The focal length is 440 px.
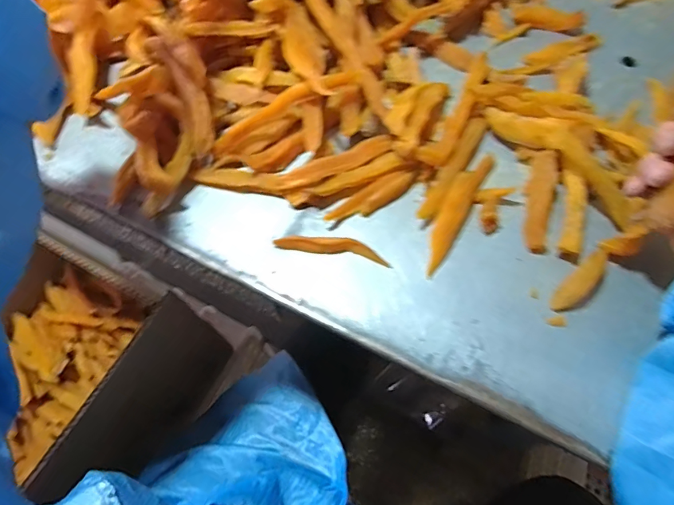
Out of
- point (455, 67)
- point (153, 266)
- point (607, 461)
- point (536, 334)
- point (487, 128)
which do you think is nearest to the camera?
point (607, 461)

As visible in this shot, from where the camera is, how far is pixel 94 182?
397 millimetres

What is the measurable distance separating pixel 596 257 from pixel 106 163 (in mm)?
421

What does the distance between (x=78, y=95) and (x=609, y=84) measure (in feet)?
1.65

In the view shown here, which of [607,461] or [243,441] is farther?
[243,441]

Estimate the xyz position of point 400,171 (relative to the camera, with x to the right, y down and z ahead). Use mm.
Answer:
(53, -68, 373)

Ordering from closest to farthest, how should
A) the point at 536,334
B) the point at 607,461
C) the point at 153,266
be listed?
1. the point at 607,461
2. the point at 536,334
3. the point at 153,266

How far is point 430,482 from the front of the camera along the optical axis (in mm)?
803

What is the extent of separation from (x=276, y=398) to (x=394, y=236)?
11.19 inches

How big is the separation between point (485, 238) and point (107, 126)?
14.42 inches

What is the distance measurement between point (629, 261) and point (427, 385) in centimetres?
49.2

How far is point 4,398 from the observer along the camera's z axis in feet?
1.02

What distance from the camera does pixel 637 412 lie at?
0.904ft

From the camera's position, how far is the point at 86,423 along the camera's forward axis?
43.4cm

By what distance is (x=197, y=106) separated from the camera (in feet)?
1.25

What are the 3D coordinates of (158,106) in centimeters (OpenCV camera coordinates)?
(-15.8, -13.0, 39.2)

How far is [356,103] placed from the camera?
396 mm

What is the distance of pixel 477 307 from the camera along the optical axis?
32.6 centimetres

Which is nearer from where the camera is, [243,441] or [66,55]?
[66,55]

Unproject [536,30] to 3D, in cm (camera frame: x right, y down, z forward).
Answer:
(20.4, -22.8, 45.3)

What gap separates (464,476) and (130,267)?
27.27 inches

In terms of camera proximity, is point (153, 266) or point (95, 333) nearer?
point (95, 333)

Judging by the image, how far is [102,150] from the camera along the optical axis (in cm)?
41.3
